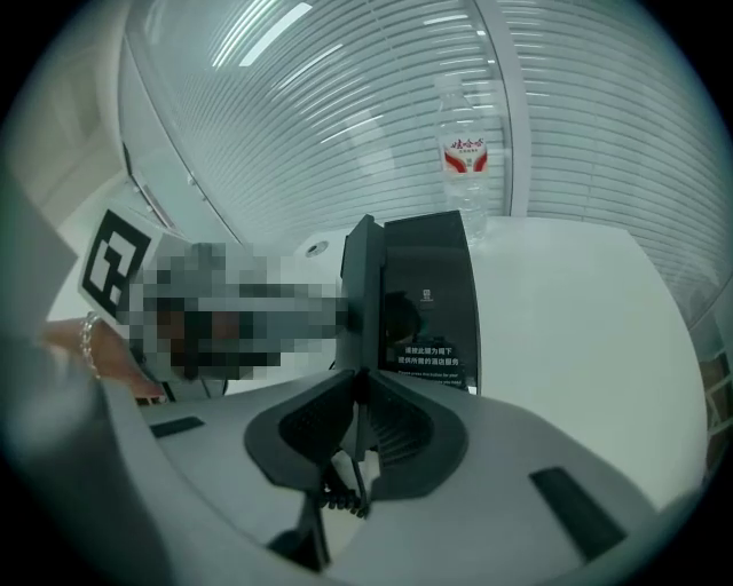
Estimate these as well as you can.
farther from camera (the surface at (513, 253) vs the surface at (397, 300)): The surface at (513, 253)
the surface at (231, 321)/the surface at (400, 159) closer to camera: The surface at (231, 321)
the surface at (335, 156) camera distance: 34.8 centimetres
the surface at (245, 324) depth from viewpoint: 9.1 centimetres
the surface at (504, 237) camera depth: 24.0 centimetres
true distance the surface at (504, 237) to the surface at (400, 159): 25.5 centimetres
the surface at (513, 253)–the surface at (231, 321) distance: 33.7 centimetres
